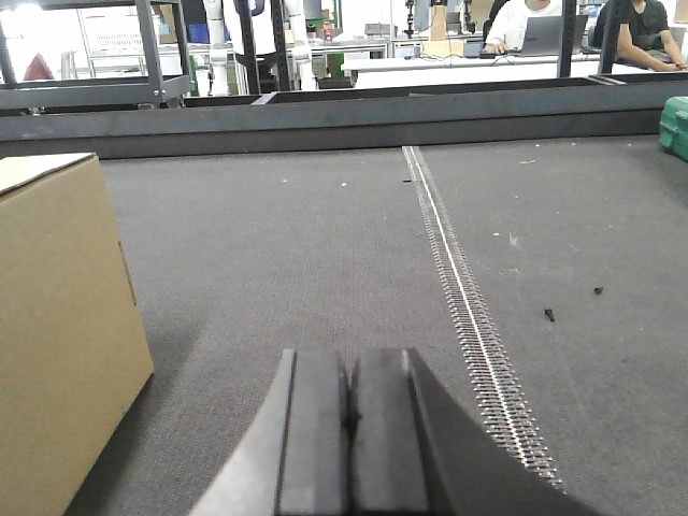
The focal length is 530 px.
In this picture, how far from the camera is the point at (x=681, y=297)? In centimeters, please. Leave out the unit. 41.3
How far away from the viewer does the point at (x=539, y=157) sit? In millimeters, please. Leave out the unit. 800
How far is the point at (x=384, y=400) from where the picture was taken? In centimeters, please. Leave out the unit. 9.5
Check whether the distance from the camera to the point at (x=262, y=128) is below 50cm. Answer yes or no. No
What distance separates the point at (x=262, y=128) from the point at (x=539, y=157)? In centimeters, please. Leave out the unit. 45.5
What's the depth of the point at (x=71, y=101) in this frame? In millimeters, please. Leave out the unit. 1629
